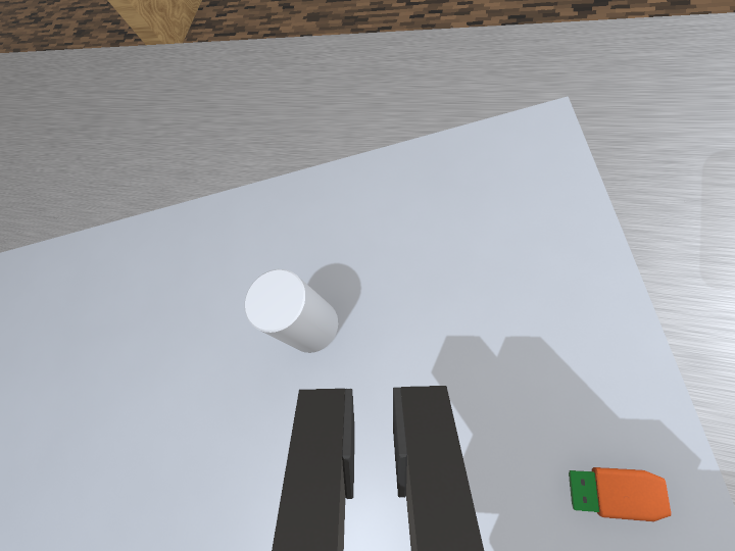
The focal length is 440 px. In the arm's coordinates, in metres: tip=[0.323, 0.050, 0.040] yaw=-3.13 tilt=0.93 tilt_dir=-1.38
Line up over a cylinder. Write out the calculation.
Cylinder: at (290, 311)
Where the gripper would land if lowered vertically: (418, 422)
Error right in the image ≈ -0.044 m
Error up in the image ≈ 0.045 m
Image right, in the arm's axes = (cos(yaw), sin(yaw)) = (cos(-3.13), sin(-3.13)) = (-1.000, -0.012)
Image up, in the arm's axes = (-sin(yaw), cos(yaw)) = (0.012, -1.000)
Move = error right × image right + error up × image up = -0.044 × (-1.000, -0.012) + 0.045 × (0.012, -1.000) = (0.045, -0.044) m
Target = tip + move = (0.323, 0.050) + (0.045, -0.044) = (0.368, 0.006) m
Distance to move = √(0.045² + (-0.044)²) = 0.063 m
Lined up before the move (within 0.02 m)? 0.063 ≥ 0.02, so no
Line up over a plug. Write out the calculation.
Plug: at (620, 494)
Where the gripper would land if lowered vertically: (418, 422)
Error right in the image ≈ 0.076 m
Error up in the image ≈ -0.029 m
Image right, in the arm's axes = (cos(yaw), sin(yaw)) = (cos(-3.13), sin(-3.13)) = (-1.000, -0.012)
Image up, in the arm's axes = (-sin(yaw), cos(yaw)) = (0.012, -1.000)
Move = error right × image right + error up × image up = 0.076 × (-1.000, -0.012) + (-0.029) × (0.012, -1.000) = (-0.076, 0.028) m
Target = tip + move = (0.323, 0.050) + (-0.076, 0.028) = (0.247, 0.078) m
Distance to move = √((-0.076)² + 0.028²) = 0.081 m
Lined up before the move (within 0.02 m)? 0.081 ≥ 0.02, so no
